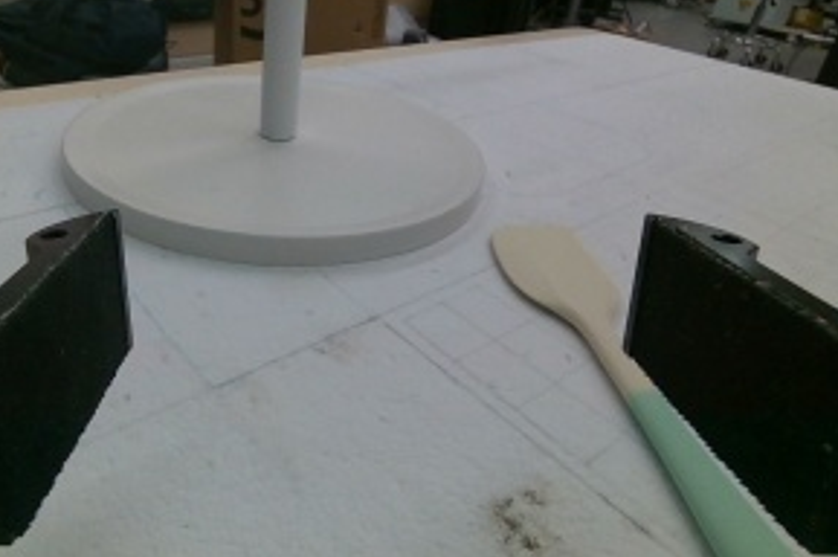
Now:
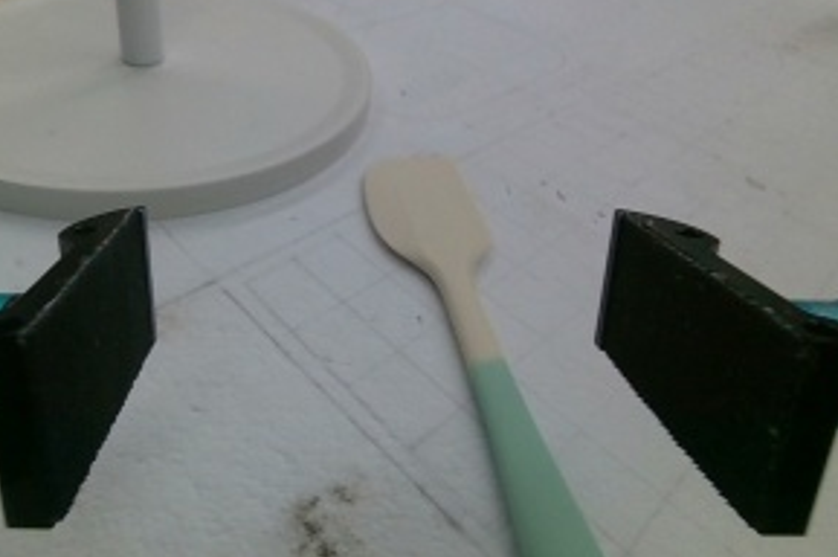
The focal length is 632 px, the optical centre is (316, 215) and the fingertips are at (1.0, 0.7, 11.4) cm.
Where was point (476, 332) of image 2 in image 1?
[624, 369]
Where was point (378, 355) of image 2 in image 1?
[538, 385]
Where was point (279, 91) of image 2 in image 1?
[404, 165]
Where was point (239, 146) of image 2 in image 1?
[379, 207]
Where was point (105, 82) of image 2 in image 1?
[249, 152]
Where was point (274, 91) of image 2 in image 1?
[399, 165]
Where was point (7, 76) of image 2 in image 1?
[165, 144]
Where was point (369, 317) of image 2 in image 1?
[522, 354]
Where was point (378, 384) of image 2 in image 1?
[544, 409]
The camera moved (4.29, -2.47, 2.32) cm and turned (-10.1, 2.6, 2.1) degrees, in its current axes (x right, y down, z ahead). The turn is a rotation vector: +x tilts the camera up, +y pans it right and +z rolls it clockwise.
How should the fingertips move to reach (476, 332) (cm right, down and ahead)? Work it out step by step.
In image 1: (624, 369)
Lens distortion: small
With the camera's turn undone = (624, 369) rotated by (10.1, -2.6, -2.1) degrees = (585, 243)
Disparity in x = 585 - 476 = 109 px
Pixels from centre = 585 - 316 = 269 px
Depth = (focal length · move right - pixels from centre · move ahead) / disparity = (632 · 4.29 - 269 · 2.32) / 109 = (2711.28 - 624.08) / 109 = 2087.2 / 109 = 19.1 cm
Right of the camera = (x - centre x) · depth / focal length = (476 - 316) · 19.1 / 632 = 4.8 cm
Down from the camera = (y - centre y) · depth / focal length = (332 - 215) · 19.1 / 632 = 3.5 cm
From the fingertips = (right, down, depth) - fingertips = (4.8, 3.5, 19.1) - (1.0, 0.7, 11.4) = (3.8, 2.8, 7.7) cm
Between the fingers? no
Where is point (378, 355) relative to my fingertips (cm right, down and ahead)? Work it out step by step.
In image 1: (538, 385)
Lens distortion: small
With the camera's turn undone = (538, 385) rotated by (10.1, -2.6, -2.1) degrees = (504, 261)
Disparity in x = 504 - 378 = 126 px
Pixels from centre = 504 - 316 = 188 px
Depth = (focal length · move right - pixels from centre · move ahead) / disparity = (632 · 4.29 - 188 · 2.32) / 126 = (2711.28 - 436.16) / 126 = 2275.12 / 126 = 18.1 cm
Right of the camera = (x - centre x) · depth / focal length = (378 - 316) · 18.1 / 632 = 1.8 cm
Down from the camera = (y - centre y) · depth / focal length = (355 - 215) · 18.1 / 632 = 4.0 cm
From the fingertips = (right, down, depth) - fingertips = (1.8, 4.0, 18.1) - (1.0, 0.7, 11.4) = (0.8, 3.3, 6.7) cm
Between the fingers? no
